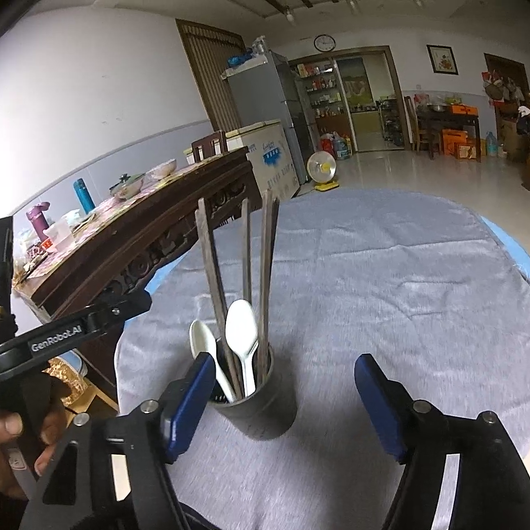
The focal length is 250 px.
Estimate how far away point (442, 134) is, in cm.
287.4
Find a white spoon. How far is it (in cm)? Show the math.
Position in the image: (241, 321)
Edge pixels: (230, 347), (256, 347)
Size in pixels = 256 - 230 = 26 px
True size ≈ 2.3 cm
Distance = focal length × true size / size in pixels = 250 × 2.3 / 26 = 22.1 cm
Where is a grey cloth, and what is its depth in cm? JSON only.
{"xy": [405, 278], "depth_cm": 37.6}
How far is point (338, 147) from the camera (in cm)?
354.9
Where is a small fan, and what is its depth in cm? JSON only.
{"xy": [320, 165], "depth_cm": 247.5}
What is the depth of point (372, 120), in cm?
387.9
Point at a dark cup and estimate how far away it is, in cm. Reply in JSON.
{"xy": [263, 415], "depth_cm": 20.6}
